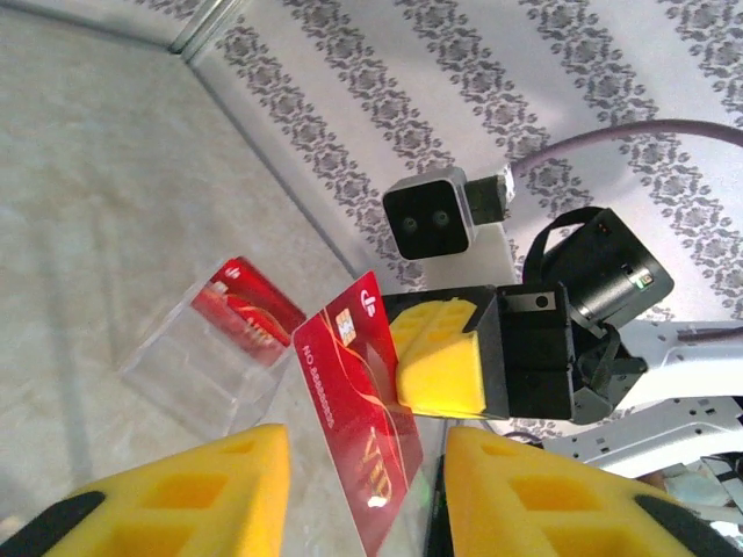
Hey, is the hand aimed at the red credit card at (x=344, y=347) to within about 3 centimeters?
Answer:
Yes
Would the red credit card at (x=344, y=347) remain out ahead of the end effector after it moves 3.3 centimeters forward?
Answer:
Yes
